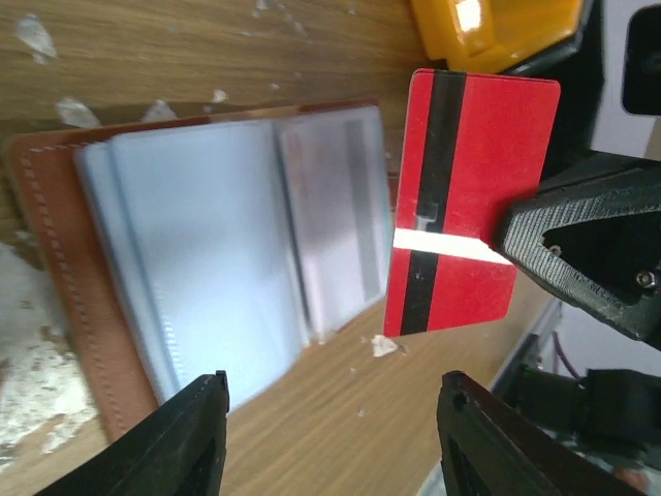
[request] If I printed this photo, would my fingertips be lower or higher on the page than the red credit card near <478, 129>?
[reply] lower
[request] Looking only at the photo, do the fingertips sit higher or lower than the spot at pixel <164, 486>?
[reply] higher
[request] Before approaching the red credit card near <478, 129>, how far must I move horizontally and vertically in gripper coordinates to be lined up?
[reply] right by 4.5 cm, up by 5.3 cm
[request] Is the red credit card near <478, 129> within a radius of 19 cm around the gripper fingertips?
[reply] yep
